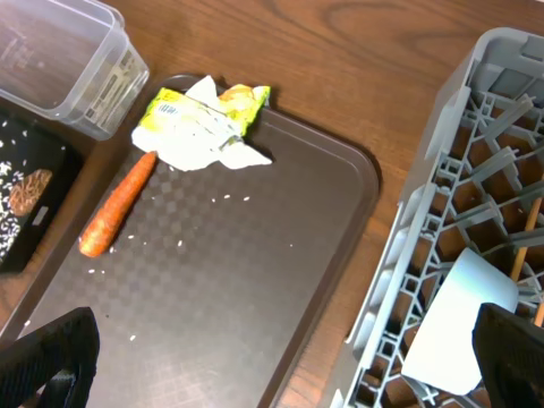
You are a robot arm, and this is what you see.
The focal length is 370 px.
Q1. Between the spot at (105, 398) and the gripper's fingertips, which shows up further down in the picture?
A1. the spot at (105, 398)

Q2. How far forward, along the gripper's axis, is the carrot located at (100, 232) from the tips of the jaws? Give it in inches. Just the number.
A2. 10.9

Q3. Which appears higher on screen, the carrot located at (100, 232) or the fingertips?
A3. the carrot located at (100, 232)

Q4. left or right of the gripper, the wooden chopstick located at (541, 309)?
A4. right

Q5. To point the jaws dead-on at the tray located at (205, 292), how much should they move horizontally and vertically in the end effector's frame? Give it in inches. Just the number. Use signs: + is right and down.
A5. [-3.5, 7.3]

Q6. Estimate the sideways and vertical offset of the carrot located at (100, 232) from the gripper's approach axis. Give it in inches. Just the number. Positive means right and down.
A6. [-8.1, 4.9]

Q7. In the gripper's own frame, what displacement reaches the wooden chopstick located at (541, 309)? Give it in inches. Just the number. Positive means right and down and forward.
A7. [9.6, 6.7, 8.2]

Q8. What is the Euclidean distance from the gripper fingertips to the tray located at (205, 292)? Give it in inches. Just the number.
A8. 12.8

